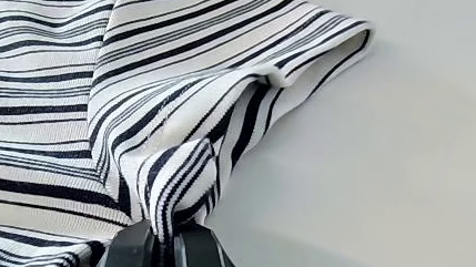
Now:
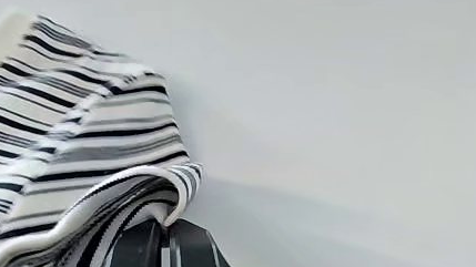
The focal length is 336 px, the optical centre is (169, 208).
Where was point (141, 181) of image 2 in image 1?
moved
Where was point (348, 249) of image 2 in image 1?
out of view
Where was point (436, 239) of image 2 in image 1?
out of view
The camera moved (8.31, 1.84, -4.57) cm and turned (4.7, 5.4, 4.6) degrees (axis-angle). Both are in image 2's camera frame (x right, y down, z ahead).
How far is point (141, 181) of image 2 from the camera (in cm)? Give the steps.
Match in image 1: it moved, so can't triangulate
Depth ≈ 10.9 cm
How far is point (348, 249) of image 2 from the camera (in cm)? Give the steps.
Match in image 1: out of view, so can't triangulate
Depth ≈ 12.5 cm
